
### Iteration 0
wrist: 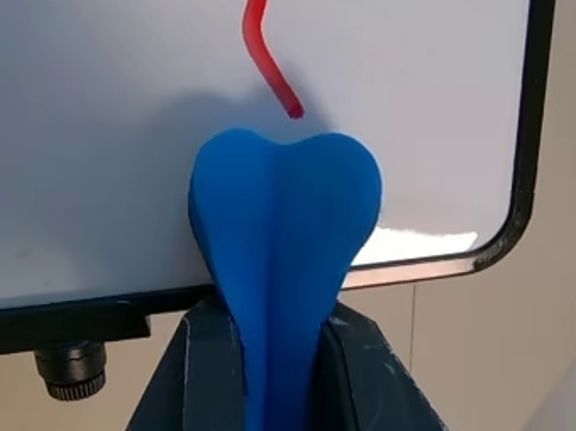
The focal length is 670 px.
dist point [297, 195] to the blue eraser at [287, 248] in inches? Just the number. 0.4
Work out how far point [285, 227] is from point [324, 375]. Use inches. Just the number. 1.0
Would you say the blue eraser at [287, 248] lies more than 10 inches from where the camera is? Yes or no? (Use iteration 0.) no
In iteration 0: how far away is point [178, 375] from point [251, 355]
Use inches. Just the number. 0.7

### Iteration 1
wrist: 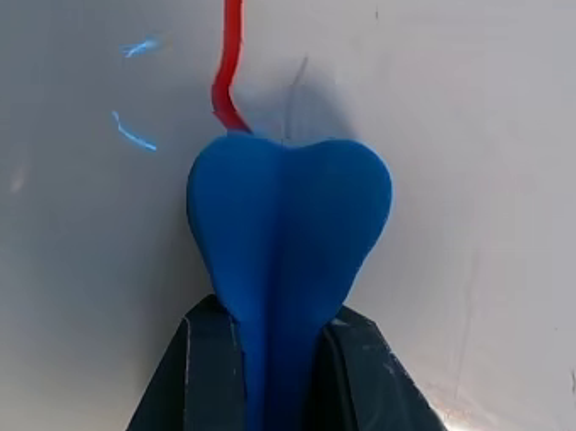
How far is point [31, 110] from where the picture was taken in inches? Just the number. 5.3
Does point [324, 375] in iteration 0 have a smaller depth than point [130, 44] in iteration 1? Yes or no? yes
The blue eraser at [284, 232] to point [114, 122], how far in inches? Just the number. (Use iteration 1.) 1.9

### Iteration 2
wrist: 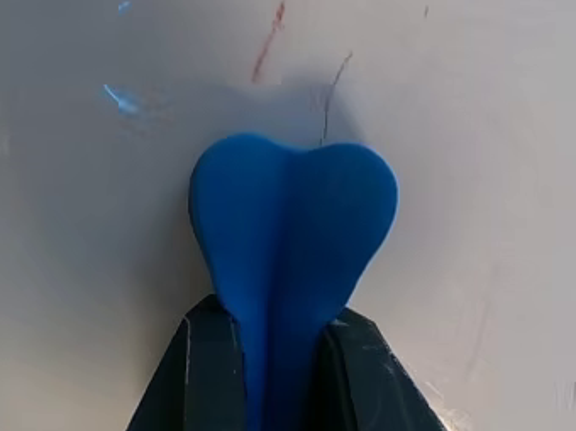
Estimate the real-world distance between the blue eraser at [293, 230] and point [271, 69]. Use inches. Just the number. 1.5
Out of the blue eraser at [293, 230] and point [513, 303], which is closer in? blue eraser at [293, 230]
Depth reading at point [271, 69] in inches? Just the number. 5.3

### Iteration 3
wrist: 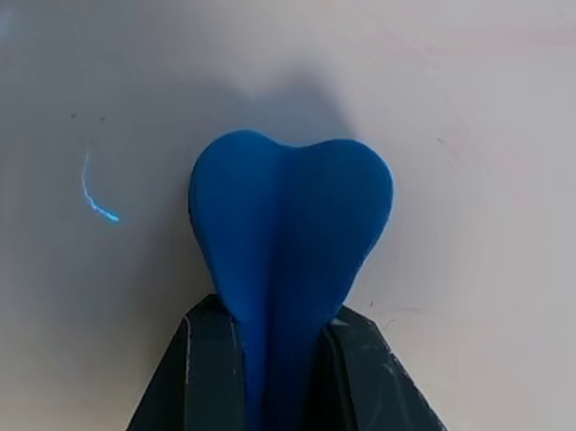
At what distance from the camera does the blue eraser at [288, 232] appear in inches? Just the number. 4.5
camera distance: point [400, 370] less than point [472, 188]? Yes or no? yes
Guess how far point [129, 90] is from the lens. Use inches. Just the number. 5.4
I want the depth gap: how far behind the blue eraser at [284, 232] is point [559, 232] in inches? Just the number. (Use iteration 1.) 1.5
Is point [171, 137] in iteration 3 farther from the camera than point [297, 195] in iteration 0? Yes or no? yes

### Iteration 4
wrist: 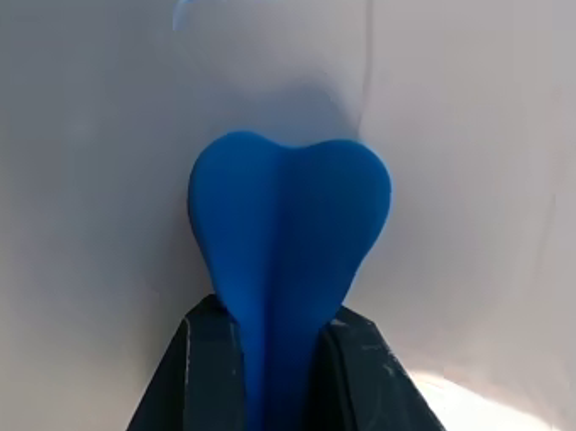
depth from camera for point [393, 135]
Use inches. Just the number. 5.8
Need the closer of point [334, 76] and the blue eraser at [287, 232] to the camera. blue eraser at [287, 232]
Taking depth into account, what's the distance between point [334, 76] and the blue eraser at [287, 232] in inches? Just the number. 1.7
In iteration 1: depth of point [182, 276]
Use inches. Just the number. 5.6
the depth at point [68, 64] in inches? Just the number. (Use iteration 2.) 4.9
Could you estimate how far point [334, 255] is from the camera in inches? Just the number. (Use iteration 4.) 4.5
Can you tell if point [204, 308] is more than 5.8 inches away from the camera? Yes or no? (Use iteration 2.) no
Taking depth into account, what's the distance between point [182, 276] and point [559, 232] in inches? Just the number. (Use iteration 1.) 3.3
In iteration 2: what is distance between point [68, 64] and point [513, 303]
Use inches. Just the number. 4.3
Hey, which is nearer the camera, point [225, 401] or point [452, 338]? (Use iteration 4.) point [225, 401]
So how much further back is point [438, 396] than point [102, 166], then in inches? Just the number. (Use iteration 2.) 1.2
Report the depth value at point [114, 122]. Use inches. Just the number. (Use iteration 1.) 5.4
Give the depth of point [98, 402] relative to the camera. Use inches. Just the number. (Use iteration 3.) 5.7
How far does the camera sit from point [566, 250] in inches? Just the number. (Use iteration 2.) 6.2
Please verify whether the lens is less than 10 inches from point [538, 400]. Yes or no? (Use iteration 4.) yes
